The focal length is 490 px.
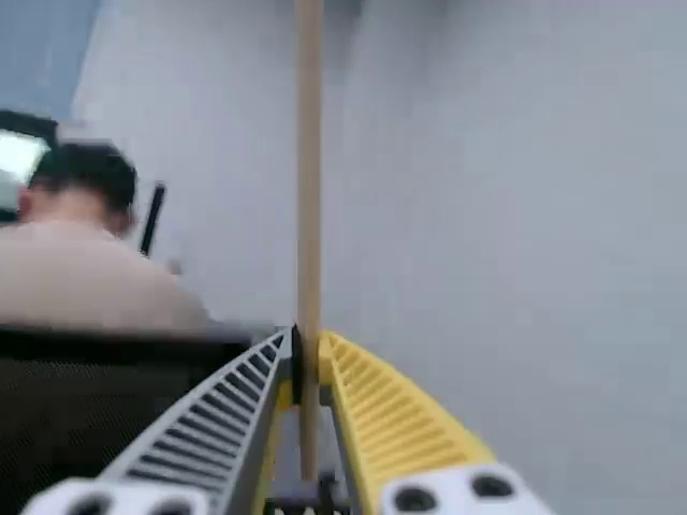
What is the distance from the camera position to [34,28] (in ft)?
7.85

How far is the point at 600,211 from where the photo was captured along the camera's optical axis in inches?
40.38

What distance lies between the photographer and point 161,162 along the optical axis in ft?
7.99

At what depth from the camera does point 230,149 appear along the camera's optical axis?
248.2cm

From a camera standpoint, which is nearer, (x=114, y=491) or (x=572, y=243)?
(x=114, y=491)

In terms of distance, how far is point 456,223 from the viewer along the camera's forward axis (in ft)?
4.79

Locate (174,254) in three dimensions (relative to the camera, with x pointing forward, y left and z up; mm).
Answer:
(2418, 779, -16)

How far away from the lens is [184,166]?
8.027ft

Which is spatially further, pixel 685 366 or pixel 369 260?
pixel 369 260

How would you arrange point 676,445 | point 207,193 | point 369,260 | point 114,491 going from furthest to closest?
1. point 207,193
2. point 369,260
3. point 676,445
4. point 114,491

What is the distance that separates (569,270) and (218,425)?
1.12 metres

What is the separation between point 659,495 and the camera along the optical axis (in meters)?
0.82

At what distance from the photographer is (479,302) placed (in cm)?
132.6

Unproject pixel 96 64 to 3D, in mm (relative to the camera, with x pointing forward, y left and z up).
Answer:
(2421, 1164, 922)

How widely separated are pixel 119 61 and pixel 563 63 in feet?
6.89

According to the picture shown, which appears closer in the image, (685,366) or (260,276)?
(685,366)

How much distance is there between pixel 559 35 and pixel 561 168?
0.35 meters

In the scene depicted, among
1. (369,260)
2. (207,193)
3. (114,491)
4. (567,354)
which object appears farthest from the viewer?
(207,193)

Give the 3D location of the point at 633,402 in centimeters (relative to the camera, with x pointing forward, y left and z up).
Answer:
(89.5, -55.2, -27.7)

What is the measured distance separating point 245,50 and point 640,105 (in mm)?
2018

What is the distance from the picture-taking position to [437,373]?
1449mm

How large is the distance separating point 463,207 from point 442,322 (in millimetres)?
346

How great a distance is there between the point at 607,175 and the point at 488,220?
35.1 cm
